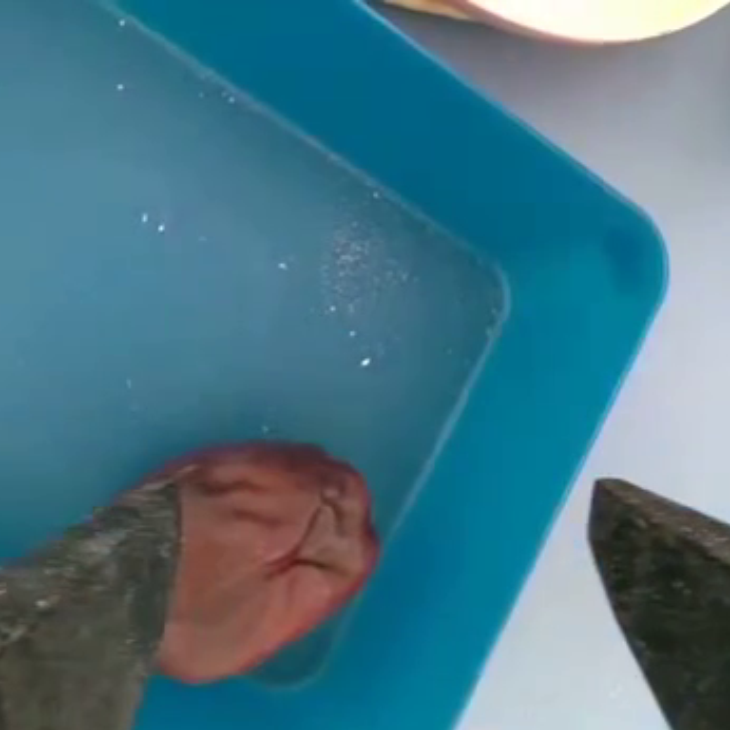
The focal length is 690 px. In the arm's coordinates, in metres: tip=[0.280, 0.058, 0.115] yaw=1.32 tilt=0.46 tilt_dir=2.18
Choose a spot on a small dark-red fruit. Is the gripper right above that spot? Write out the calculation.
Small dark-red fruit: pixel (254, 558)
Where the gripper would land: (291, 456)
Gap right in the picture ~ -0.012 m
Gap up in the picture ~ -0.024 m
Picture right, in the arm's axes = (cos(yaw), sin(yaw)) = (cos(1.32), sin(1.32)) = (0.248, 0.969)
Picture up, in the arm's axes = (-sin(yaw), cos(yaw)) = (-0.969, 0.248)
Move = gap right * picture right + gap up * picture up = -0.012 * (0.248, 0.969) + (-0.024) * (-0.969, 0.248) = (0.020, -0.018) m
Target = tip + move = (0.280, 0.058) + (0.020, -0.018) = (0.300, 0.040) m
Length of the move = sqrt(0.020**2 + (-0.018)**2) = 0.027 m
Lined up (within 0.02 m)? 0.027 >= 0.02, so no
